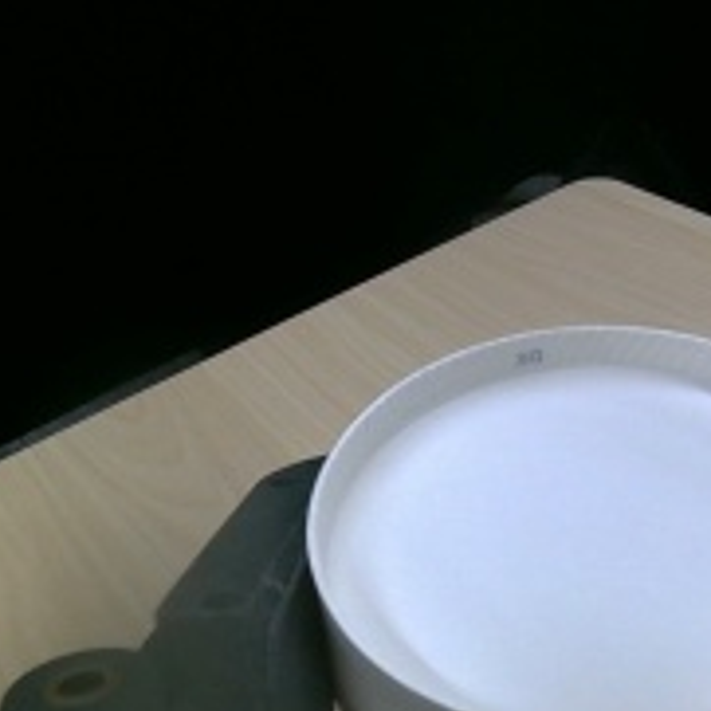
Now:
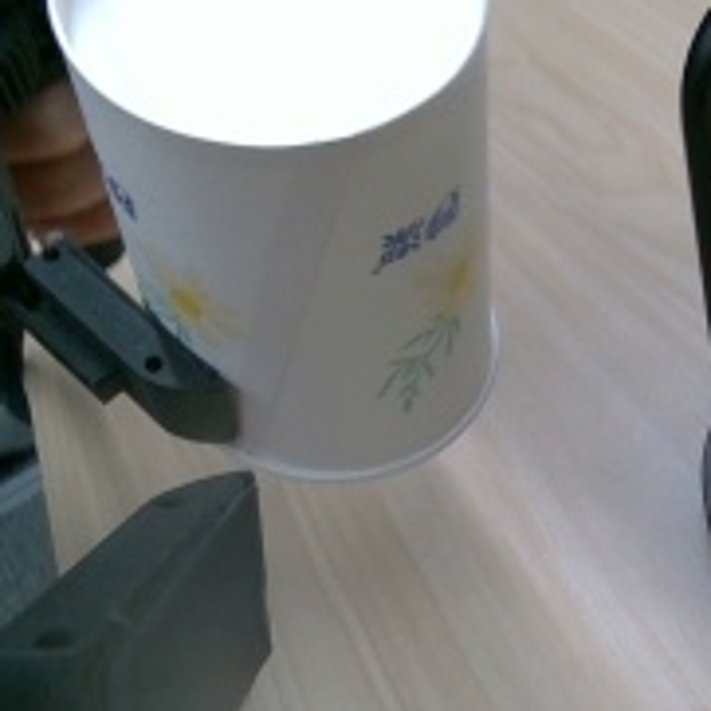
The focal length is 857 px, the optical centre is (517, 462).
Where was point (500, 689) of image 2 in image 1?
out of view
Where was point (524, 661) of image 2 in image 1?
out of view
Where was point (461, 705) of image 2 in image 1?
out of view
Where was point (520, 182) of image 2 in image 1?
hidden
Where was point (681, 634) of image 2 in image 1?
out of view
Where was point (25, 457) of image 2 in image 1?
out of view
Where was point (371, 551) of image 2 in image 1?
out of view
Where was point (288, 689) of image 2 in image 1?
out of view
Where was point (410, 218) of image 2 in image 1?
moved
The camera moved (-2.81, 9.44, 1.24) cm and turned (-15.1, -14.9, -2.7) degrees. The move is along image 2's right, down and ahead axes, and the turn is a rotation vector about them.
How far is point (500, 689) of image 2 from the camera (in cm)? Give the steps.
Same point in image 1: out of view, so can't triangulate
Depth ≈ 22.3 cm
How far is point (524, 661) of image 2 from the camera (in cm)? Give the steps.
Same point in image 1: out of view, so can't triangulate
Depth ≈ 22.6 cm
